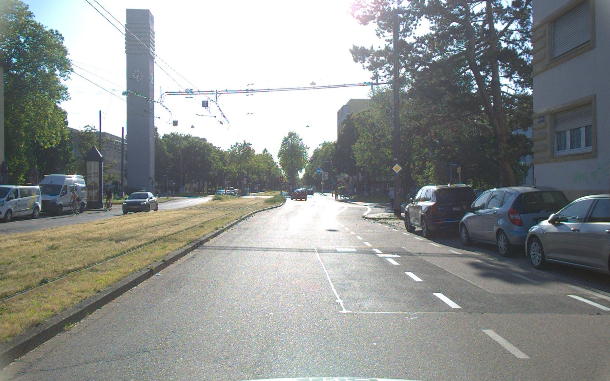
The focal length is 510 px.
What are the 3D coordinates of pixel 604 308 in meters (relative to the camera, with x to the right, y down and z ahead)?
(3.90, 1.53, 6.80)

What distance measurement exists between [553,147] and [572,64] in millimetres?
2862

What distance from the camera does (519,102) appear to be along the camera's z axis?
30.5 meters

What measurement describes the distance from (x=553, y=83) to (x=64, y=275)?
16400 millimetres

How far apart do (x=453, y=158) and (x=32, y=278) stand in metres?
50.9

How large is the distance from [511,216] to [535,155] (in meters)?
8.28

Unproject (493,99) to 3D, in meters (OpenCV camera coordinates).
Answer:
(10.68, -4.87, 29.78)

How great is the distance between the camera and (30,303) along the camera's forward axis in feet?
20.3

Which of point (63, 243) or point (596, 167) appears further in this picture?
point (596, 167)

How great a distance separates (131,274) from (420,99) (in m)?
24.3

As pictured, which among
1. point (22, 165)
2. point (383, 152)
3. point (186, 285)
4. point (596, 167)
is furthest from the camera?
point (22, 165)

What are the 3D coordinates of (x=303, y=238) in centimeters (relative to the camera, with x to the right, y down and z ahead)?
(-20, 154, 1610)

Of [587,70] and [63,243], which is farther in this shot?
[587,70]

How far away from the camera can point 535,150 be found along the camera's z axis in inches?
753

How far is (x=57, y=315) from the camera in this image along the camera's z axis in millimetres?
5598

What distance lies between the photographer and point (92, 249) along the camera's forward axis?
11.3 m

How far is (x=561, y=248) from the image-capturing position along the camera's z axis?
9475 millimetres

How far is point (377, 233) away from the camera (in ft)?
61.4

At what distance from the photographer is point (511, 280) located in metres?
8.92

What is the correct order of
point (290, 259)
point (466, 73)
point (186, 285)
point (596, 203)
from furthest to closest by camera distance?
1. point (466, 73)
2. point (290, 259)
3. point (596, 203)
4. point (186, 285)

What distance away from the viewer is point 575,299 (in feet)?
23.9

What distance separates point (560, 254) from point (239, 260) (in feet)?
20.9

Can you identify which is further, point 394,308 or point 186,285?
point 186,285
